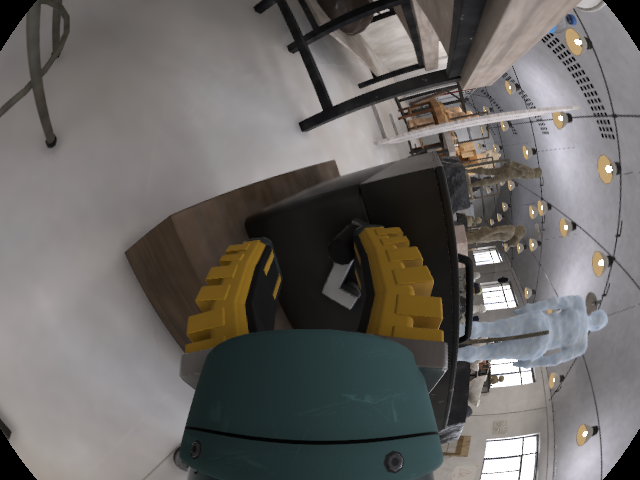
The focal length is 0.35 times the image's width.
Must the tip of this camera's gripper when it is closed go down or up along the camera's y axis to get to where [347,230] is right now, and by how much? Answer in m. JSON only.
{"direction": "up", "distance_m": 0.020}

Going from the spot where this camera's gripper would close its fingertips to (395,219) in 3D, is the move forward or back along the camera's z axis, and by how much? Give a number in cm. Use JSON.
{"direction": "forward", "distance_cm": 1.9}

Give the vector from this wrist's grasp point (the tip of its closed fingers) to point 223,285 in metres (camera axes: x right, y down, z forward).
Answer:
(-0.037, 0.004, -0.032)

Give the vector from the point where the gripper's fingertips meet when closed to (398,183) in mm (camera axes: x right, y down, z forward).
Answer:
(50, -48, 9)

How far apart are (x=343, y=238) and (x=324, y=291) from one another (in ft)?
0.229

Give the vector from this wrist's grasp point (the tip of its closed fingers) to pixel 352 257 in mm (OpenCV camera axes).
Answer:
(20, -5, 0)

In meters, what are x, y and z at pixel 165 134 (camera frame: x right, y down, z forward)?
(-0.401, -0.274, 0.439)

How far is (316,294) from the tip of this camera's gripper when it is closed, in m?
0.089

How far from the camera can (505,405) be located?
13.341ft

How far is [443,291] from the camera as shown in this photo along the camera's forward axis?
13.9 centimetres

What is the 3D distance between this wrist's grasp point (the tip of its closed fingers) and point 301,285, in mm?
92

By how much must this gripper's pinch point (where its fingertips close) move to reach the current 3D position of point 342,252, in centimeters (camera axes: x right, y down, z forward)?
(1.5, -0.8, 0.1)

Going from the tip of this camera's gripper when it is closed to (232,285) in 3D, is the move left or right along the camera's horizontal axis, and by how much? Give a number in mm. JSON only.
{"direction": "left", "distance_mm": 33}

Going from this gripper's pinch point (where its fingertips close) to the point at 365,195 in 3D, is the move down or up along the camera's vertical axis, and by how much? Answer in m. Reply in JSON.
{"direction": "up", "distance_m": 0.043}

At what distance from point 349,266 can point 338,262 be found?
3.3 centimetres

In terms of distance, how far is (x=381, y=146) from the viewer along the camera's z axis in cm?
220.0

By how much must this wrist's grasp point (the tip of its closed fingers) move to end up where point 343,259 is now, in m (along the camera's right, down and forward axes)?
(0.015, -0.004, 0.003)

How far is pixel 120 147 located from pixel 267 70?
29.79 inches

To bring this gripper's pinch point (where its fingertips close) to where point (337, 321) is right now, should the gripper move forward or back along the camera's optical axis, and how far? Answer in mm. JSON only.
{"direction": "forward", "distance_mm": 85}

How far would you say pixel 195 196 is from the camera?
1.690ft
